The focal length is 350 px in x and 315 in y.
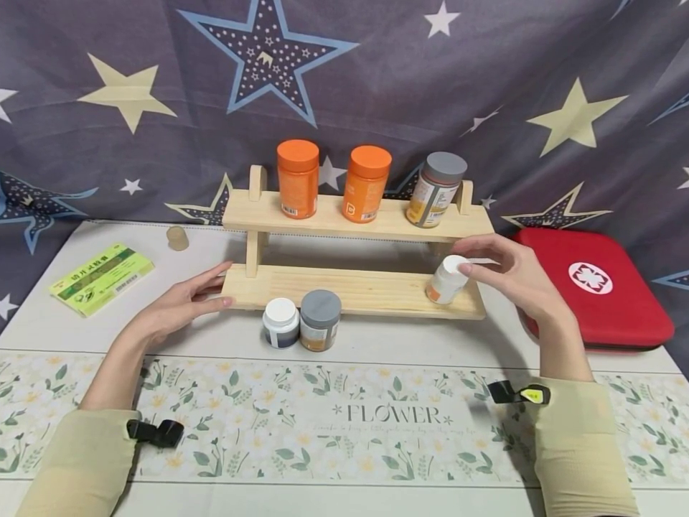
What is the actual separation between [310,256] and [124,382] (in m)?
0.352

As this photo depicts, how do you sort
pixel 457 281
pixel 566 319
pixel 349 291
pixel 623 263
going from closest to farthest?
pixel 566 319, pixel 457 281, pixel 349 291, pixel 623 263

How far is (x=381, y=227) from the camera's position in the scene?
508 millimetres

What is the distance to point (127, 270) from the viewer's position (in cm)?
53.9

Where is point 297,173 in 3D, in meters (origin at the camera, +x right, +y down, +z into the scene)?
(-0.059, -0.118, 0.432)

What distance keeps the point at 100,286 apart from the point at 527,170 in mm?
685

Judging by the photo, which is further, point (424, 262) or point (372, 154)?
point (424, 262)

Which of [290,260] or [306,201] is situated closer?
[306,201]

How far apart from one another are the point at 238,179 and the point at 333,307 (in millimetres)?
301

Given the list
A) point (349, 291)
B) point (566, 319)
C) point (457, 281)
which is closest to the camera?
point (566, 319)

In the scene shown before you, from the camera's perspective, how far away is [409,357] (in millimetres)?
511

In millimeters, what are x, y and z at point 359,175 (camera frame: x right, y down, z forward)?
(19, -116, 435)

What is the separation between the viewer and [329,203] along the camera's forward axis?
515mm

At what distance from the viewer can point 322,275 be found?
1.758 feet

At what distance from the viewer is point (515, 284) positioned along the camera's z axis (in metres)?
0.419

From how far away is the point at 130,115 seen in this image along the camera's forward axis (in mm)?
472

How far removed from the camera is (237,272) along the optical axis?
526 mm

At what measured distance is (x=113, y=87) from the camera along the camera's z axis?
0.436 meters

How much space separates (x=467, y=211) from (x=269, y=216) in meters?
0.294

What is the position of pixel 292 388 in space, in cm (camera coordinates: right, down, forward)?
(-7.0, 19.4, 46.5)

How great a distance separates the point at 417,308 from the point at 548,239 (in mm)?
313

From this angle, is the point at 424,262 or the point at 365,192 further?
the point at 424,262

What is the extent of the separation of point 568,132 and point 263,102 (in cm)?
42.3
